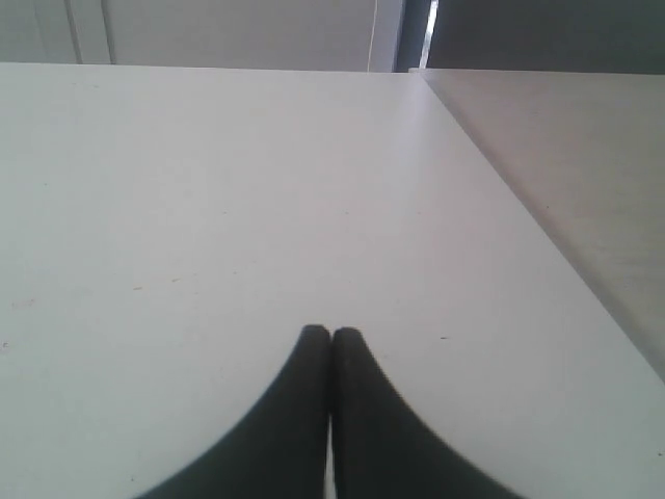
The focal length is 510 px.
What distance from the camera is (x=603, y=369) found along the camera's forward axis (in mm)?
317

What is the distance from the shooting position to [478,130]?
0.611 m

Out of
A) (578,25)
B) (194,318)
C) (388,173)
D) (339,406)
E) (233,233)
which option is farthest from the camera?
(578,25)

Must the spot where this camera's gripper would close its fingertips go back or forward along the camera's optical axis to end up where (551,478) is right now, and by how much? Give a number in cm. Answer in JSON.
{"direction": "forward", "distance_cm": 13.8}

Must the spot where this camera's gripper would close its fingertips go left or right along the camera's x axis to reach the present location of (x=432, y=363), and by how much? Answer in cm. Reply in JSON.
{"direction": "right", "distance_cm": 6.0}

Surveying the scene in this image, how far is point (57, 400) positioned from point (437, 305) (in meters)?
0.236

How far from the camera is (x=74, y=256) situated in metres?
0.371

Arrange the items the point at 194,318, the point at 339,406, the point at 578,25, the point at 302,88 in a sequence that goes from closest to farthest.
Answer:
the point at 339,406
the point at 194,318
the point at 302,88
the point at 578,25

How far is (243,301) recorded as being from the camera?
0.344 m

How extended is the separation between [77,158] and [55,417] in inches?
10.98

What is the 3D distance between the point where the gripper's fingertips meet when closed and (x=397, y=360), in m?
0.202

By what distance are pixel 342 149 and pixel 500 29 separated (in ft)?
1.807

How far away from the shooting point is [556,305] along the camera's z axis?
1.184 feet

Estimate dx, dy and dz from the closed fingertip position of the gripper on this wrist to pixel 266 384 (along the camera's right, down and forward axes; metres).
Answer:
(-0.039, 0.056, 0.173)

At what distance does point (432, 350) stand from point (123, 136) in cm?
37.5

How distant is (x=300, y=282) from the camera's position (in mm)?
363

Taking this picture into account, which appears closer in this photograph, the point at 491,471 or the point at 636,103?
the point at 491,471

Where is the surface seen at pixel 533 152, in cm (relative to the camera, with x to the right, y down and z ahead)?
(22.6, -8.2, 57.6)

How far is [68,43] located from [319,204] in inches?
27.29

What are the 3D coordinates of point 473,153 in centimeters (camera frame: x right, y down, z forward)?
(14.9, -7.6, 53.8)

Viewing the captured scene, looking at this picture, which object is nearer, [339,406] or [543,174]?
[339,406]

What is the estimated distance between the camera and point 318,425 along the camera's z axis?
0.248 feet

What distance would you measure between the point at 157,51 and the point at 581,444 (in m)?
0.884

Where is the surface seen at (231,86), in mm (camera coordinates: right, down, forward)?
(-124, -172, 636)

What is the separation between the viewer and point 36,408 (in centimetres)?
27.3

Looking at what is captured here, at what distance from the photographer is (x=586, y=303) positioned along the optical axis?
0.365 metres
